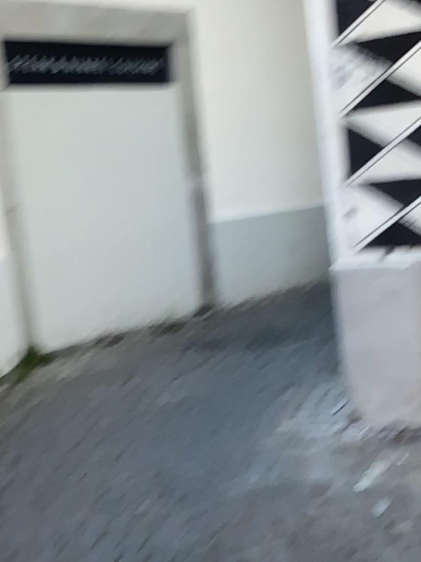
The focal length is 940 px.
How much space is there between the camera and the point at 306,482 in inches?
126

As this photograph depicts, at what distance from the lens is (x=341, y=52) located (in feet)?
11.8

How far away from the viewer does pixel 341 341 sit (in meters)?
3.86

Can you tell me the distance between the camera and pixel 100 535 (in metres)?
2.91

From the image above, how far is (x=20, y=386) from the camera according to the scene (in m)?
4.69

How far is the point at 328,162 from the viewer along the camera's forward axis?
146 inches

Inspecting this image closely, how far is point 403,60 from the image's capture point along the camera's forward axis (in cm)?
348

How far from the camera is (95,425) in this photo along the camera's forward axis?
3.98 m

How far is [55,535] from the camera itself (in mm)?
2934
